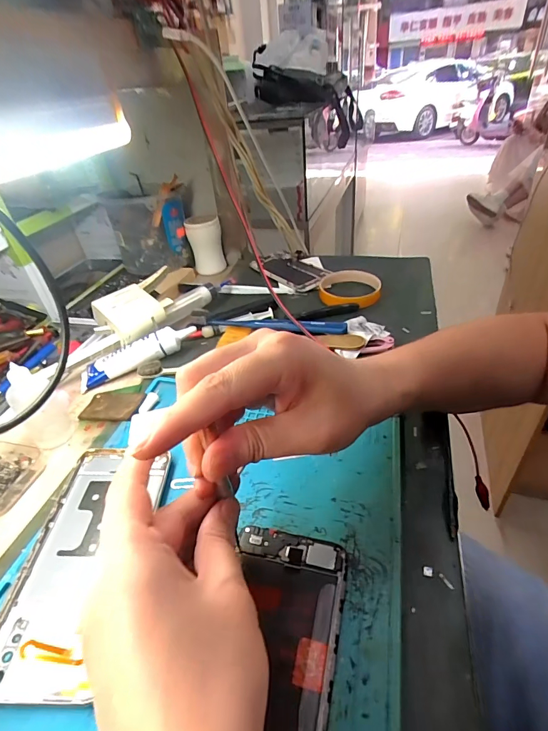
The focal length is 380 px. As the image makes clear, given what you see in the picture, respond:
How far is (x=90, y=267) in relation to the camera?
681mm

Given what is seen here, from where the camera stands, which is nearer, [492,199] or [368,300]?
[368,300]

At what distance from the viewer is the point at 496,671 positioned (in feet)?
1.306

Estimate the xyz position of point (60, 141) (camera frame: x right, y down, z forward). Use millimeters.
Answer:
(-251, -264, 447)

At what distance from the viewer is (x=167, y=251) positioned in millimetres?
583

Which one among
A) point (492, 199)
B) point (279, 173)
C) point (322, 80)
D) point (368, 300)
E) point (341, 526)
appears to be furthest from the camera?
point (492, 199)

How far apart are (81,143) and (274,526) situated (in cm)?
47.0

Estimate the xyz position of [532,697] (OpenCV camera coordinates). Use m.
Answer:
(0.257, 0.330, 0.377)

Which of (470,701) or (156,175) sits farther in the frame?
(156,175)

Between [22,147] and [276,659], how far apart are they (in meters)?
0.577

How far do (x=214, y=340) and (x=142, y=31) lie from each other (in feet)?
0.982

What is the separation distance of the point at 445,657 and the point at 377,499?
94mm

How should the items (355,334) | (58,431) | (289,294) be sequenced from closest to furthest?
(58,431) → (355,334) → (289,294)

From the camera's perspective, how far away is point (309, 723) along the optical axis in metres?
0.177

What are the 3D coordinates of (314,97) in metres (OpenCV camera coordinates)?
(0.149, -0.989, 1.398)

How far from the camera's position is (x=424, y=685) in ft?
0.624

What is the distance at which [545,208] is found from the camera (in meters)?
0.834

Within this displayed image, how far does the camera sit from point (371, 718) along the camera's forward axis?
181mm

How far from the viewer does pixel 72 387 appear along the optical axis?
42.0 cm

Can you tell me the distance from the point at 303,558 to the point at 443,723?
3.84 inches

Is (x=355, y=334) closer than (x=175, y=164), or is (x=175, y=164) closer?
(x=355, y=334)

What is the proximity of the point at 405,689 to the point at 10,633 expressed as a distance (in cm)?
22.0

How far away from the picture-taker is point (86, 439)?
34.6 cm
